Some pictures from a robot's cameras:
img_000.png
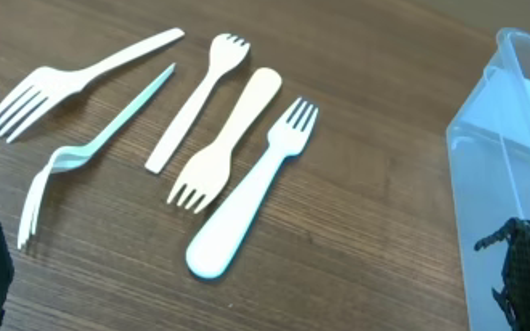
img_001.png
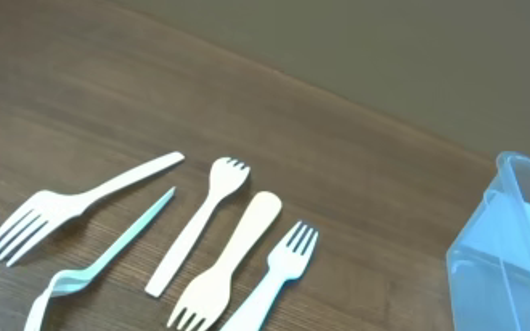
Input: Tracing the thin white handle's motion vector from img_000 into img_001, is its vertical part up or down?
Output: Down.
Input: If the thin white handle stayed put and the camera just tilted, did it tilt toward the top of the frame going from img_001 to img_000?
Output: No.
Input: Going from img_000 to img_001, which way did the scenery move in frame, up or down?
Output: Down.
